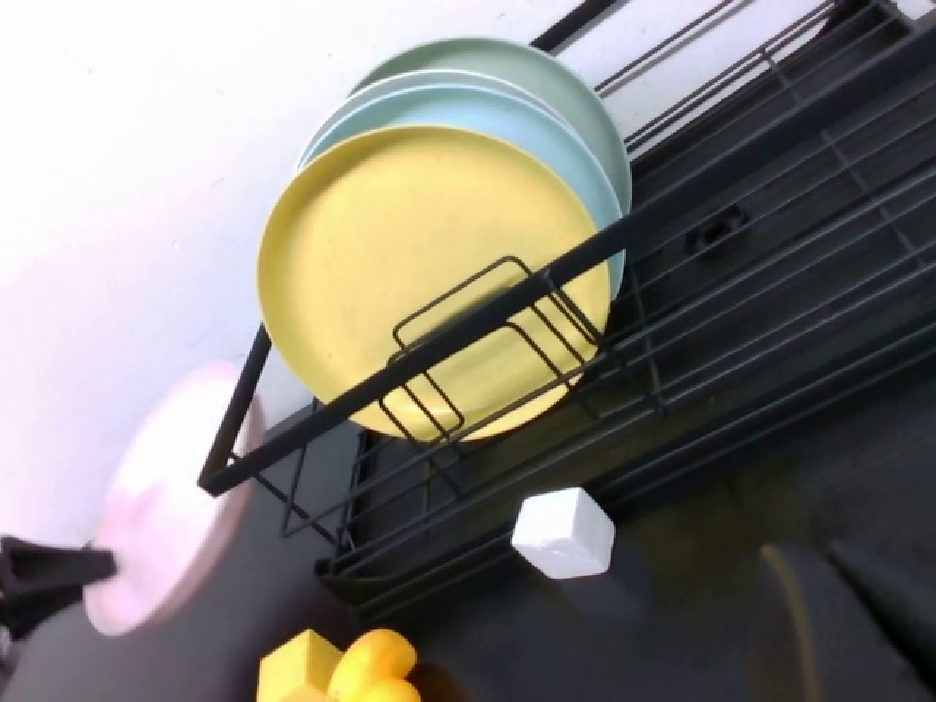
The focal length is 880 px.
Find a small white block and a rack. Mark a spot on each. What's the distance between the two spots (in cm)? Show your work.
Small white block: at (563, 533), depth: about 41.7 cm
Rack: at (778, 237), depth: about 49.9 cm
Gap across the image: about 19.9 cm
Depth gap = 49.9 - 41.7 = 8.2 cm
Total distance = sqrt(gap across the image^2 + depth gap^2) = sqrt(19.9^2 + 8.2^2) = 21.5 cm
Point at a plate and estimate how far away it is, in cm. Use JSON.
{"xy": [404, 211], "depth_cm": 47.3}
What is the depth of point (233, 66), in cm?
64.2
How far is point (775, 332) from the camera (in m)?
0.445
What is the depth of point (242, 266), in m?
0.737
